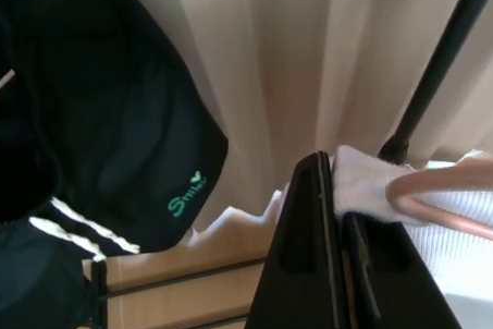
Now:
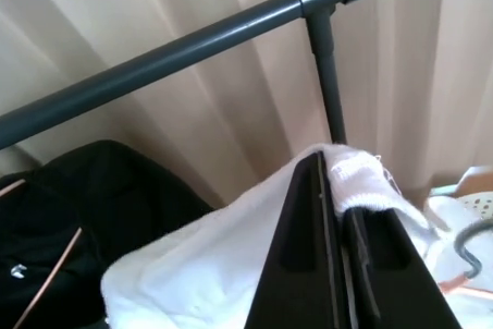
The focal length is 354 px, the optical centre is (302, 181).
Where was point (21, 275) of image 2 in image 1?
out of view
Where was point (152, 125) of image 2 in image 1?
out of view
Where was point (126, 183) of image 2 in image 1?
[102, 28]
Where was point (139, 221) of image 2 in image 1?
[110, 92]
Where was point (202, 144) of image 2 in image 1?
[216, 18]
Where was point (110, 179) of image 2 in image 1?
[78, 11]
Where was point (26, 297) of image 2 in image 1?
out of view
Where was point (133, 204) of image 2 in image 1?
[106, 63]
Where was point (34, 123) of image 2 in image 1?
out of view
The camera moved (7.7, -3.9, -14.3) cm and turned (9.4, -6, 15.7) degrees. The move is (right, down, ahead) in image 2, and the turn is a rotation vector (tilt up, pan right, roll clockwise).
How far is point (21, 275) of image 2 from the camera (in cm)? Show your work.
Same point in image 1: out of view, so can't triangulate
Depth by eye ≈ 42.0 cm
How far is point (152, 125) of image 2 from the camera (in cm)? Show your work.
Same point in image 1: out of view, so can't triangulate
Depth by eye ≈ 58.5 cm
